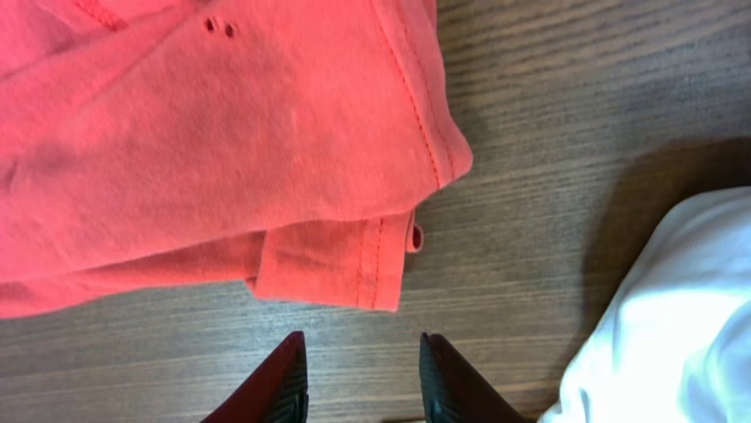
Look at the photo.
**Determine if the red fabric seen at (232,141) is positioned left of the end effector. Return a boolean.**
True

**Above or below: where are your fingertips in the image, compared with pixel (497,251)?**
Below

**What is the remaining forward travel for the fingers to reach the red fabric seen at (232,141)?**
4.8 centimeters

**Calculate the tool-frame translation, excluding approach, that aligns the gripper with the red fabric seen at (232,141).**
4.5 centimeters left / 4.0 centimeters up

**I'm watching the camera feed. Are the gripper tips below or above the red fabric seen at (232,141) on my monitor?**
Below

